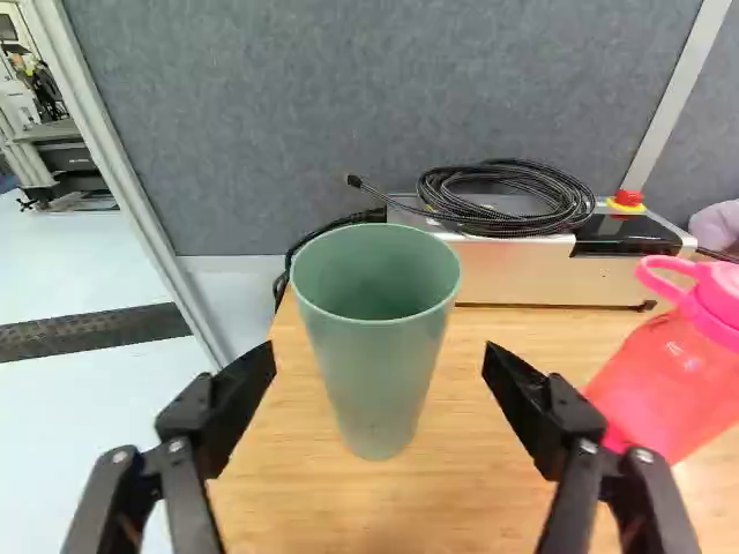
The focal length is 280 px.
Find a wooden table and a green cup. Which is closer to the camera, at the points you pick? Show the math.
Wooden table: pixel (445, 491), depth ≈ 20.2 cm
Green cup: pixel (375, 347), depth ≈ 11.9 cm
Depths: 11.9 < 20.2
Answer: green cup
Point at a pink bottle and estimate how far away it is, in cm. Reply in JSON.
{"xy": [681, 374], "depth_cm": 13.9}
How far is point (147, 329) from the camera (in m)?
1.24
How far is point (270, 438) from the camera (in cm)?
23.1
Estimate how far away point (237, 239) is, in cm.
51.8
